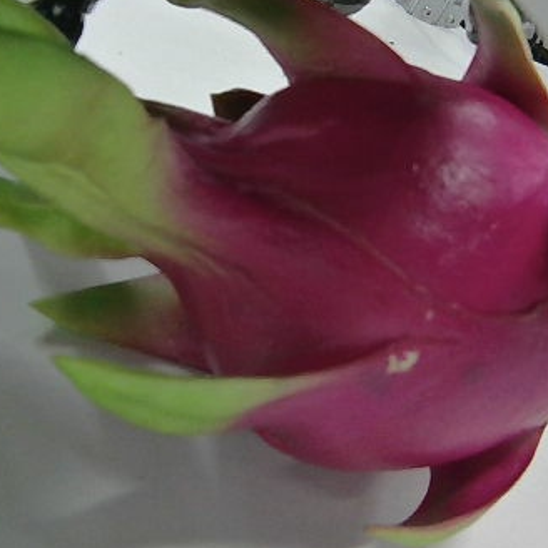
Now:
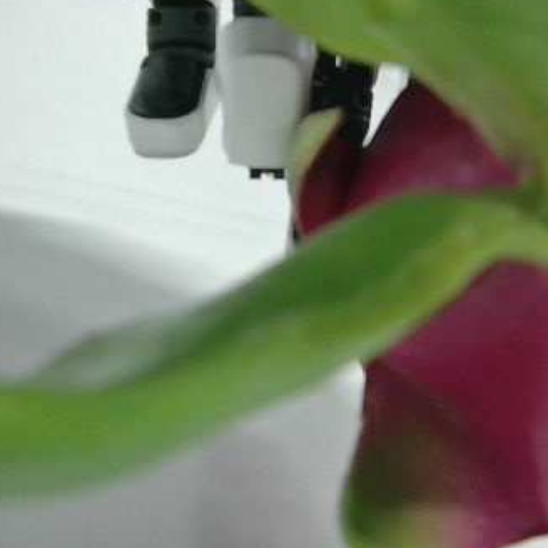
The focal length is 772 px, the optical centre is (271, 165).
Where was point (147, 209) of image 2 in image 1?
hidden
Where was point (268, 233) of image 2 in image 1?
hidden
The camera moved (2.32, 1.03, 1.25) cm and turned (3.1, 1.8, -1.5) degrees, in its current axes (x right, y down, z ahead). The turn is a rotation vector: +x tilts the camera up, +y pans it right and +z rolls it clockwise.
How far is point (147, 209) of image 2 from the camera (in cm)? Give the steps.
In image 1: hidden, so can't triangulate
Estimated depth ≈ 28.4 cm
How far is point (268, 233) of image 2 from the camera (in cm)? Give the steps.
In image 1: hidden, so can't triangulate
Estimated depth ≈ 31.9 cm
